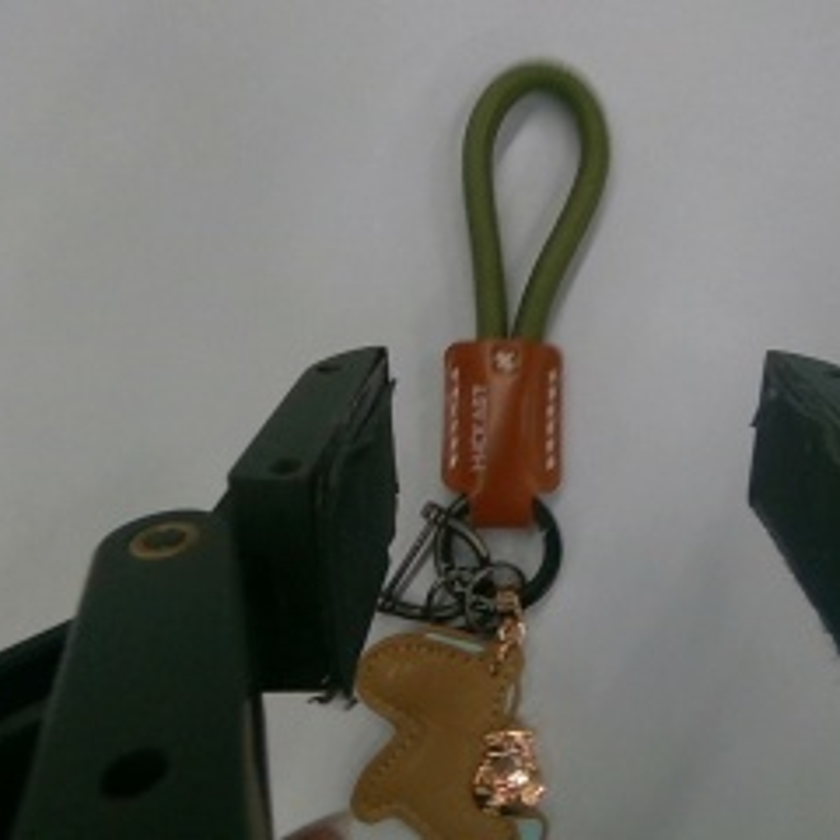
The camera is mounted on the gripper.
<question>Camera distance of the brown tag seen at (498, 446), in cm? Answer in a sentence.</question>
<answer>Seen from the camera, the brown tag seen at (498, 446) lies at a depth of 15.9 centimetres.</answer>
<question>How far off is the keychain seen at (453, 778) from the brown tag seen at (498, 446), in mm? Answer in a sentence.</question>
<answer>The vector from the brown tag seen at (498, 446) to the keychain seen at (453, 778) has a length of 71 millimetres.</answer>
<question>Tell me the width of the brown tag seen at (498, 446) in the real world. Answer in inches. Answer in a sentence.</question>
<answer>The estimated width of the brown tag seen at (498, 446) is 0.9 inches.</answer>
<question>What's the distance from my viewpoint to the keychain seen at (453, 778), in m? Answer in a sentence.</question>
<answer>The keychain seen at (453, 778) lies at roughly 0.160 metres from the camera.</answer>
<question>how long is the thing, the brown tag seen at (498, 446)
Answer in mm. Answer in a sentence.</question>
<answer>At full length, the brown tag seen at (498, 446) measures close to 39 millimetres.</answer>
